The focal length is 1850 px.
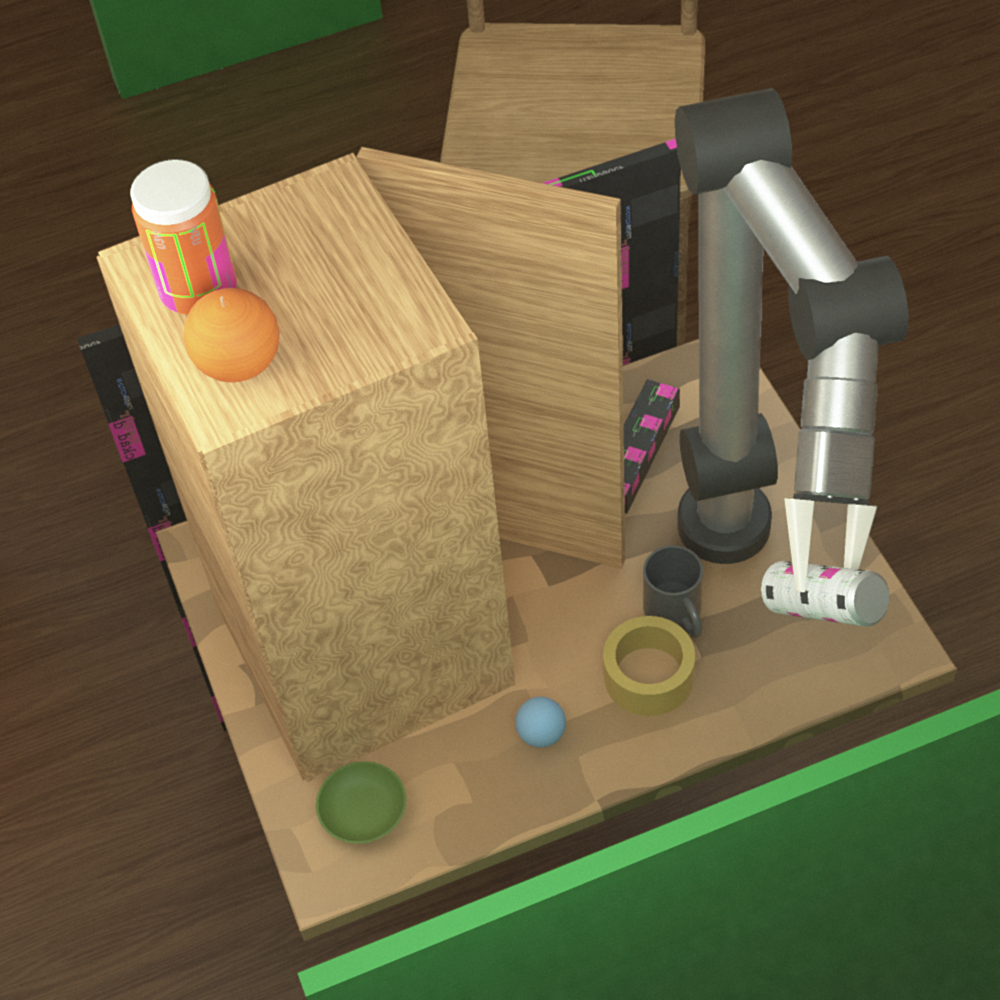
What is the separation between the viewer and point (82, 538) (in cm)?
329.1

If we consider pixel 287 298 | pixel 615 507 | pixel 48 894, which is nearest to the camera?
pixel 287 298

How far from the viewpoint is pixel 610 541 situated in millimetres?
2165

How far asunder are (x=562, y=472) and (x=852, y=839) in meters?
0.641

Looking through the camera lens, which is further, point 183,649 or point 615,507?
point 183,649

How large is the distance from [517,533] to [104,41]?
209.3 cm

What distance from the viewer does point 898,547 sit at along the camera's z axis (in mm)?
3171

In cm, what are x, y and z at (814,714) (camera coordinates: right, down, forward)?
(35.3, 24.1, 207.5)

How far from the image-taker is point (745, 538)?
7.150 ft

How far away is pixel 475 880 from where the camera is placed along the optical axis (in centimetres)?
285.7

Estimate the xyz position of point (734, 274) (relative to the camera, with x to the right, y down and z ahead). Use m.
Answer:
(0.237, -0.228, 1.870)

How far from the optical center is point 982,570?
10.279ft

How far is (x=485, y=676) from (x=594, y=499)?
237 millimetres

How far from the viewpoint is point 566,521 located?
2163 millimetres

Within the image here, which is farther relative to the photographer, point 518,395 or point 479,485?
point 518,395

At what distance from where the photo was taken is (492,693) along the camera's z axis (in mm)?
2112

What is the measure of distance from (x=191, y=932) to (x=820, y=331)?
156.5 cm
